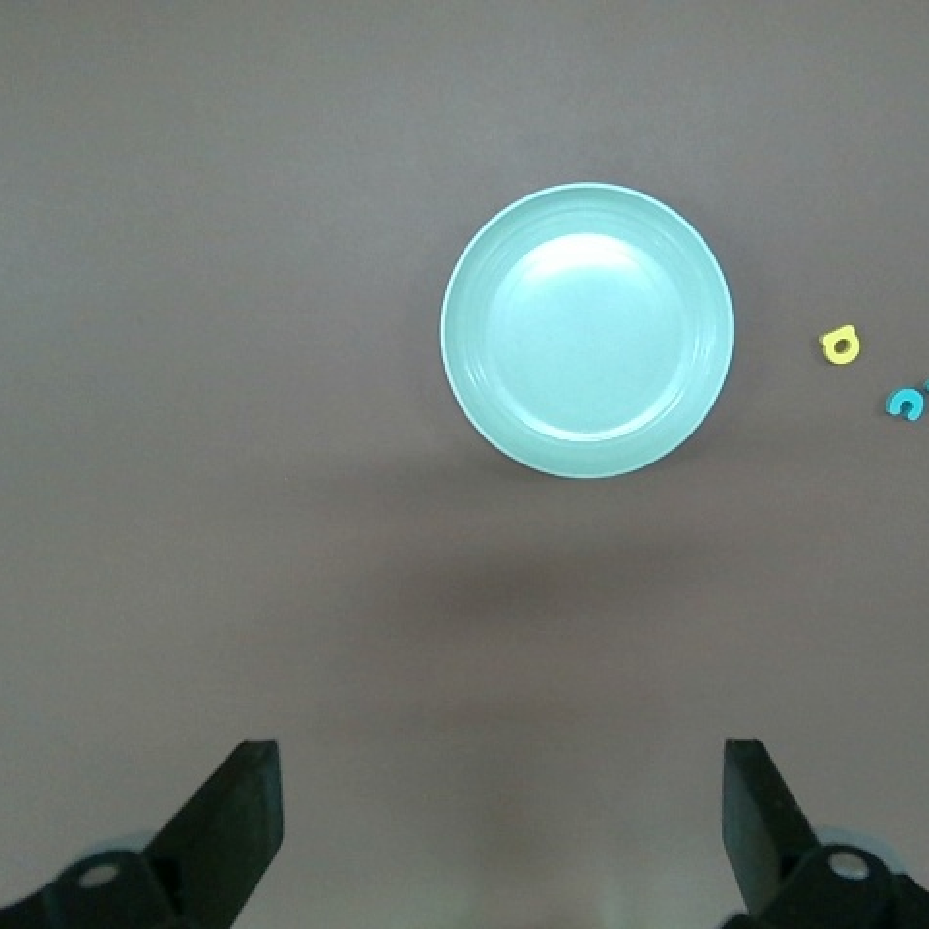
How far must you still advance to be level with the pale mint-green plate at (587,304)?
371 mm.
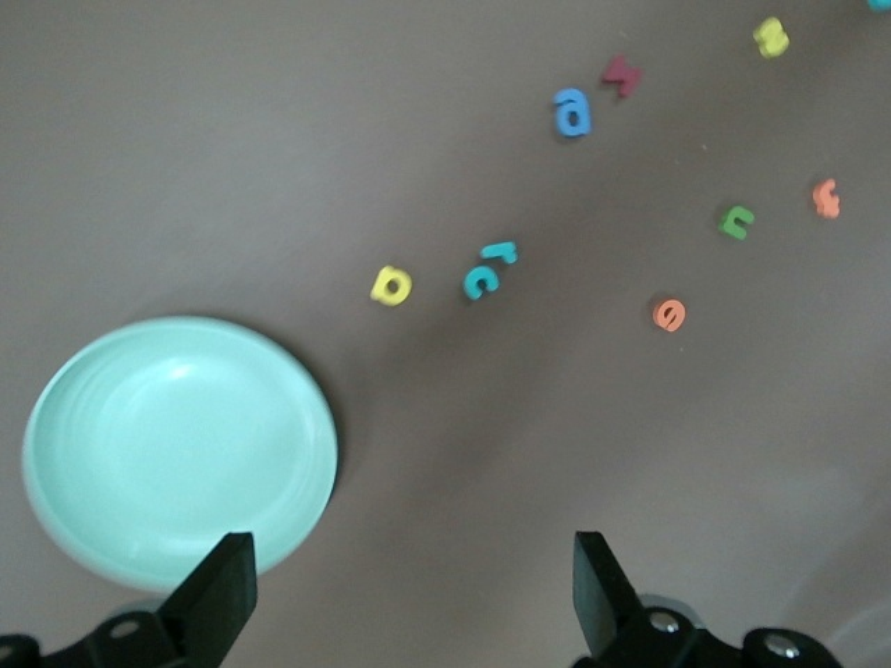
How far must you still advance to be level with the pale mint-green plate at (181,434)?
217 mm.
